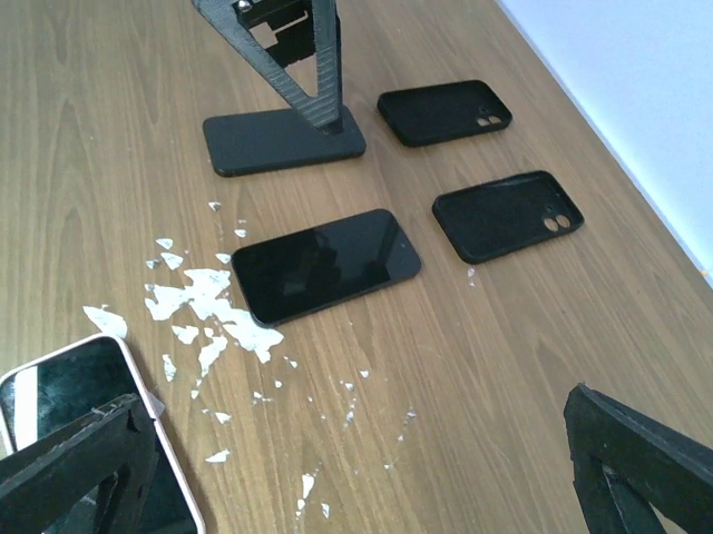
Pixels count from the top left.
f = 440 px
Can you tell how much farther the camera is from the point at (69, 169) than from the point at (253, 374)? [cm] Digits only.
5.1
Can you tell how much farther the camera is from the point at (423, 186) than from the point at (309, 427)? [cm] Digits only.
13.4
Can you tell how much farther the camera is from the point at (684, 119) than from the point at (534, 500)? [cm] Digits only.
16.1
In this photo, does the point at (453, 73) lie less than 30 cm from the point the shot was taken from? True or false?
False.
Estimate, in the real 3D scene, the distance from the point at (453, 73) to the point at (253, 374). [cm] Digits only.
43.5
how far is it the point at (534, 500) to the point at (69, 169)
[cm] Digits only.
44.0
